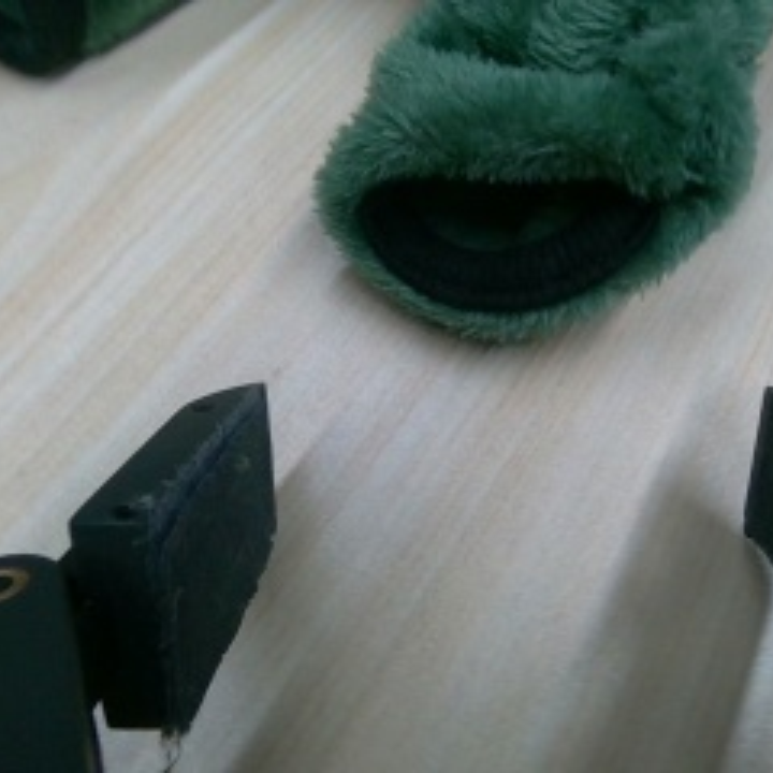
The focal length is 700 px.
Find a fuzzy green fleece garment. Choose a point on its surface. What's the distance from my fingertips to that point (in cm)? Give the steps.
Where the fingertips would meet: at (510, 433), depth ~ 11.4 cm
Fuzzy green fleece garment: at (533, 172), depth ~ 10.2 cm
Forward = object depth - fingertip depth = 10.2 - 11.4 = -1.2 cm
Right of the fingertips ~ 0.2 cm
Down from the fingertips ~ -3.9 cm
Distance = sqrt(forward**2 + right**2 + down**2) = sqrt((-1.2)**2 + 0.2**2 + (-3.9)**2) = 4.1 cm
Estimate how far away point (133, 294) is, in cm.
12.3
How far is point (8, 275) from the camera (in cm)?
12.4
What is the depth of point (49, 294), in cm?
12.2
